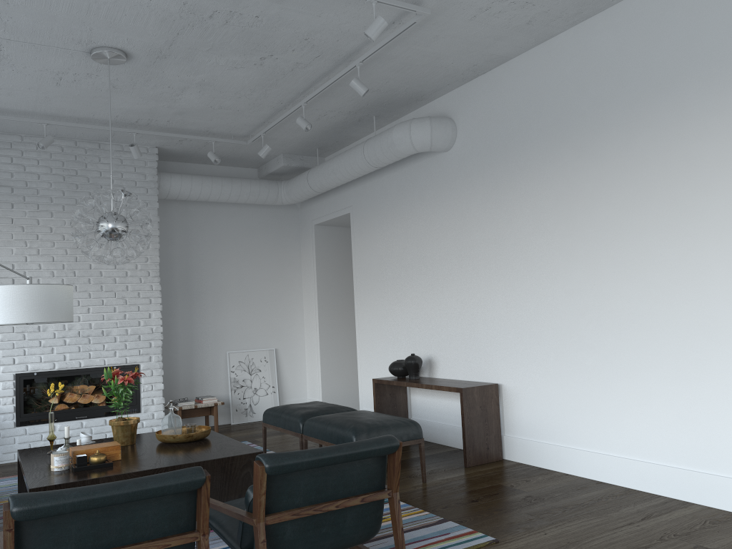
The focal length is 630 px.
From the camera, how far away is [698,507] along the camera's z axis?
146 inches

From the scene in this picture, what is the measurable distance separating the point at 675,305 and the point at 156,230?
5.24 meters

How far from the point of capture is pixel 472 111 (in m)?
5.51

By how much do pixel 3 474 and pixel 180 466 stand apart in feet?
9.41

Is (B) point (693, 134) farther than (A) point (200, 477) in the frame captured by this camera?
Yes

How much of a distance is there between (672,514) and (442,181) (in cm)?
334

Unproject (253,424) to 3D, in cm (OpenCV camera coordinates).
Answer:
(-136, 181, 766)

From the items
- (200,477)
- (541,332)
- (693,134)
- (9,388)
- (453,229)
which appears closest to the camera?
(200,477)

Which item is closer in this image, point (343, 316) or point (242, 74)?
point (242, 74)

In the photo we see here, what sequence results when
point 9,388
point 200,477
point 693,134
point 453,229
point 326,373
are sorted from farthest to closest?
point 326,373, point 9,388, point 453,229, point 693,134, point 200,477

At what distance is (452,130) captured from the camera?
5.67 meters

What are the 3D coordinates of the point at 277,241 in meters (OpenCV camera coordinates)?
(-1.16, -0.44, 8.34)

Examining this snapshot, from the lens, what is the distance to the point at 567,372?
4638 millimetres

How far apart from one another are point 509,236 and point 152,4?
10.1 ft

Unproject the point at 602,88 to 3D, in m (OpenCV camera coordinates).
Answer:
(1.63, -1.27, 4.35)

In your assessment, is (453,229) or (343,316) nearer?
(453,229)

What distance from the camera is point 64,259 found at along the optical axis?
6454 millimetres

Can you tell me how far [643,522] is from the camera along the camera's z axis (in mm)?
3517

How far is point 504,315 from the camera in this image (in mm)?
5195

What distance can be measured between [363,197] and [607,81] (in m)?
3.28

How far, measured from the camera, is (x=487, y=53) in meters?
4.96

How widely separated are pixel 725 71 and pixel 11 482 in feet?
19.5

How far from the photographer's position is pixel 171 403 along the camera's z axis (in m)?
4.54
